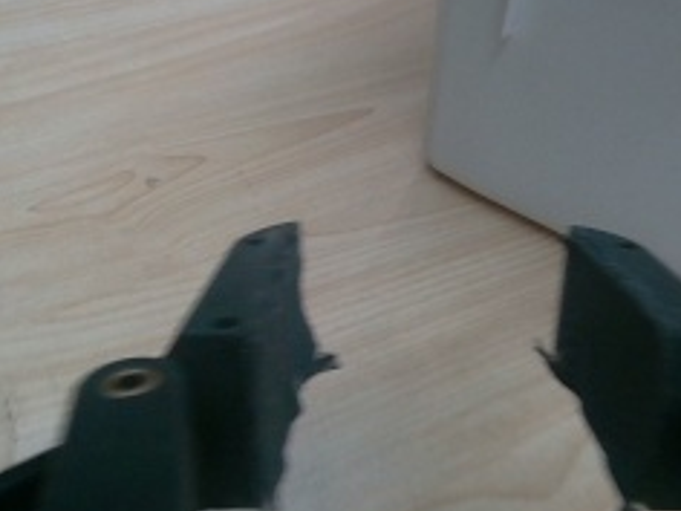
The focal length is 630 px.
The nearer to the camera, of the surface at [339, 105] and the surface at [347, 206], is the surface at [347, 206].
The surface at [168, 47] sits 29 centimetres from the camera.
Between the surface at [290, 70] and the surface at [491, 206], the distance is 11 centimetres.
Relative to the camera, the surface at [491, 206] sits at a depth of 23 centimetres.
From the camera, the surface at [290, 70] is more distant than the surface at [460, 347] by 9 centimetres.
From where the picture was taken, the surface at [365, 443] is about 17 centimetres away.
